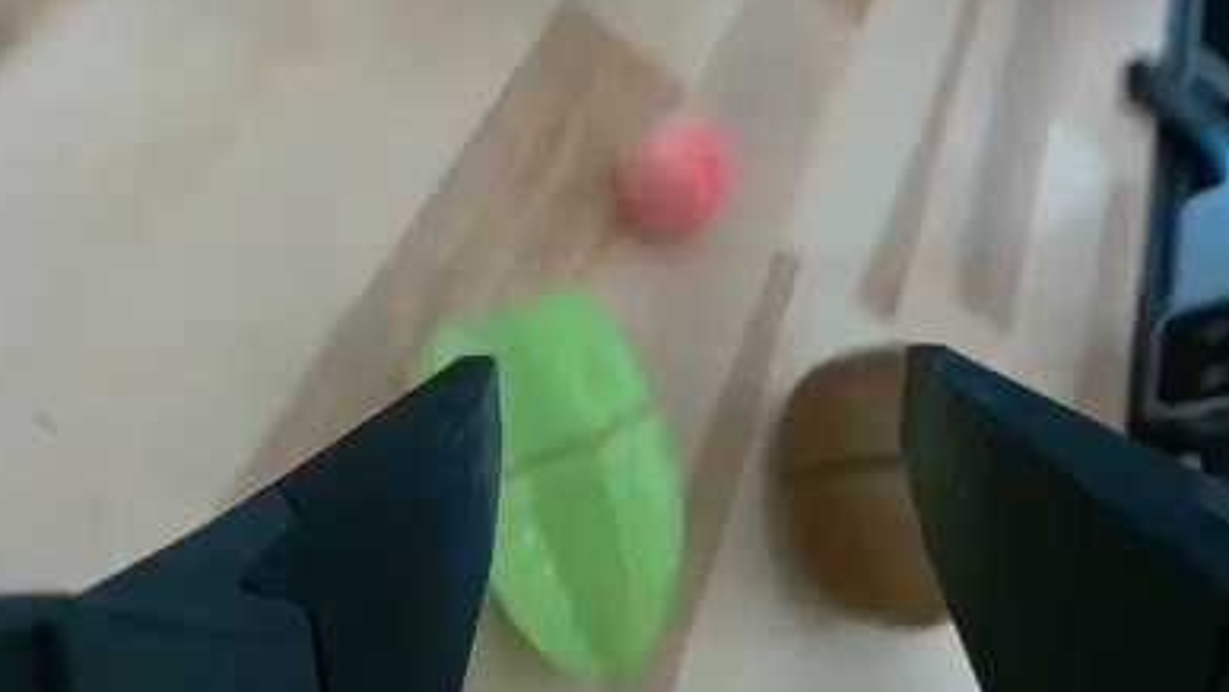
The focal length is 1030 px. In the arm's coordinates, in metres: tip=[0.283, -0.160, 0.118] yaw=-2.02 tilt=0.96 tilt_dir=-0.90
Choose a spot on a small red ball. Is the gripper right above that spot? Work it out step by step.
Small red ball: pixel (678, 163)
Spot straight below the gripper: (316, 558)
Offset right in the image ≈ 0.071 m
Offset up in the image ≈ 0.097 m
Image right, in the arm's axes = (cos(yaw), sin(yaw)) = (cos(-2.02), sin(-2.02)) = (-0.434, -0.901)
Image up, in the arm's axes = (-sin(yaw), cos(yaw)) = (0.901, -0.434)
Move = offset right × image right + offset up × image up = 0.071 × (-0.434, -0.901) + 0.097 × (0.901, -0.434) = (0.057, -0.106) m
Goal = tip + move = (0.283, -0.160) + (0.057, -0.106) = (0.340, -0.266) m
Distance to move = √(0.057² + (-0.106)²) = 0.120 m
Lined up (within 0.02 m)? 0.120 ≥ 0.02, so no
